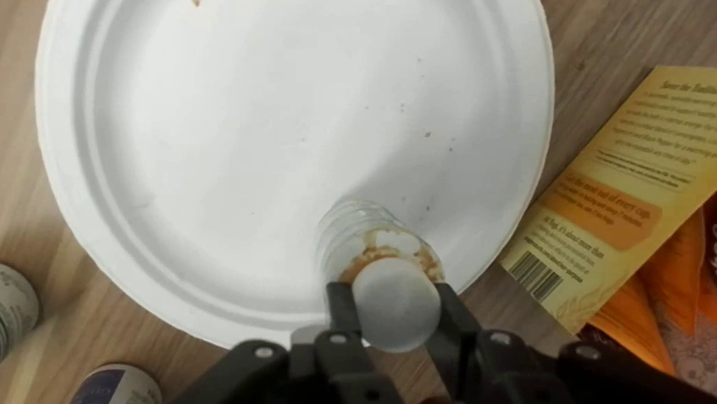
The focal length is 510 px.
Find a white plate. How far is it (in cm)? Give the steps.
Pixel: (268, 147)
Edge pixels: (48, 172), (540, 172)
Apparent size = 540 - 48 = 492 px
True size ≈ 21.6 cm
Depth = focal length * true size / apparent size = 510 * 21.6 / 492 = 22.4 cm
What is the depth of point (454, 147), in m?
0.24
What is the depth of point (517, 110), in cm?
22.2
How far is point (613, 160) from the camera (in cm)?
21.8
